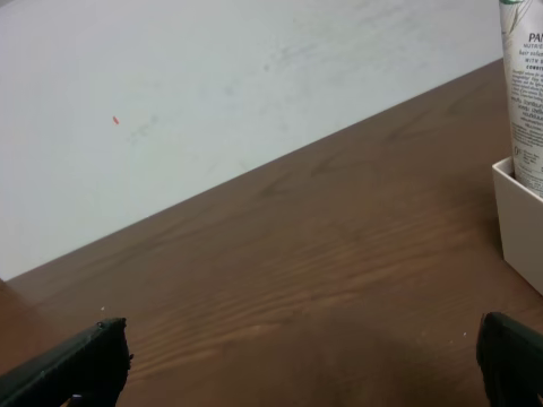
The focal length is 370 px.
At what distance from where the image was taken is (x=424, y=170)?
427mm

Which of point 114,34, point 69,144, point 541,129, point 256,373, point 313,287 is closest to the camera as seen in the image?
point 541,129

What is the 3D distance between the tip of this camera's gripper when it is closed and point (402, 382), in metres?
0.192

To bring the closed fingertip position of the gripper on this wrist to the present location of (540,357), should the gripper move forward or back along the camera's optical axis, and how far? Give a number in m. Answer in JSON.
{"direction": "back", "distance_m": 0.032}

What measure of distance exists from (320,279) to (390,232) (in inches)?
3.40

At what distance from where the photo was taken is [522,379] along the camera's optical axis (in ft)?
0.217

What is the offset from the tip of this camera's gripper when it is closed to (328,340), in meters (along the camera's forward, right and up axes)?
(0.202, 0.041, -0.078)

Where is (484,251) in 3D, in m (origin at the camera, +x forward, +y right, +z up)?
(0.297, 0.180, -0.041)

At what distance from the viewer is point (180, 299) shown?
432 mm

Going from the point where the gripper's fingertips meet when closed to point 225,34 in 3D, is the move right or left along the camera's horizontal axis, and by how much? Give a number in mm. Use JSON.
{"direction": "left", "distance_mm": 71}

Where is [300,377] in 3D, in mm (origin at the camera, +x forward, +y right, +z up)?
(281, 22, -134)

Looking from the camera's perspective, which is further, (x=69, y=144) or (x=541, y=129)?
(x=69, y=144)

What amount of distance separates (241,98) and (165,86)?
11.4cm

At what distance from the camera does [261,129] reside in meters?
0.606

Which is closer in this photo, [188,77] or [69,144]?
[188,77]

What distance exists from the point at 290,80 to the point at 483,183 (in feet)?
1.076

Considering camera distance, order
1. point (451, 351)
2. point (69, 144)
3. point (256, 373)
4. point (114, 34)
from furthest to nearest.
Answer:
1. point (69, 144)
2. point (114, 34)
3. point (256, 373)
4. point (451, 351)

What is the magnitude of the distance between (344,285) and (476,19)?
48.5cm

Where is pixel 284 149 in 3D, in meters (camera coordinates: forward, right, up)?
(0.627, 0.023, 0.091)

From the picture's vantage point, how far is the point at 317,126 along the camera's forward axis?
61.0 cm

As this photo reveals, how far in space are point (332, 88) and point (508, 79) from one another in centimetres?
40.3

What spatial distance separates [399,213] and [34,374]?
1.196 ft

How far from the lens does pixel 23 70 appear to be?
1.765ft

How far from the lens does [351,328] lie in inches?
11.67

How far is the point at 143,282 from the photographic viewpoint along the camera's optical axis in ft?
1.636

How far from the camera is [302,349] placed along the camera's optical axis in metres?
0.300

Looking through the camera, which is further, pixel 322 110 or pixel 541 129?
pixel 322 110
